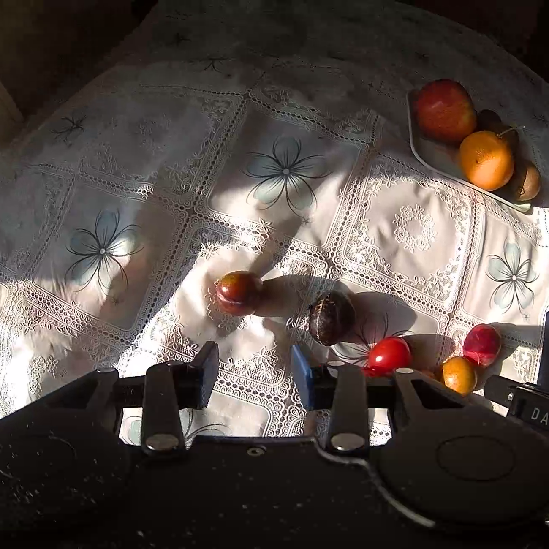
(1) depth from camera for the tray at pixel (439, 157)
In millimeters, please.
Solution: The depth of the tray at pixel (439, 157) is 287mm.
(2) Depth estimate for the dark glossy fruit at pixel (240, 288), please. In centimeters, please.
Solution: From the viewpoint of this photo, the dark glossy fruit at pixel (240, 288) is 22.6cm away.
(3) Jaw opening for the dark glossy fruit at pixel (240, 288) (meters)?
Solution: The physical width of the dark glossy fruit at pixel (240, 288) comes out to 0.034m.
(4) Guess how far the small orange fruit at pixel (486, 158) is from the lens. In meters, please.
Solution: The small orange fruit at pixel (486, 158) has a depth from the camera of 0.237m.
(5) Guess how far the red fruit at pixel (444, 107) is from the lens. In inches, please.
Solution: Along the camera's viewing axis, the red fruit at pixel (444, 107) is 9.7in out.
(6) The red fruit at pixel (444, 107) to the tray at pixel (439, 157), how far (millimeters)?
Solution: In the real scene, the red fruit at pixel (444, 107) and the tray at pixel (439, 157) are separated by 58mm, point to point.
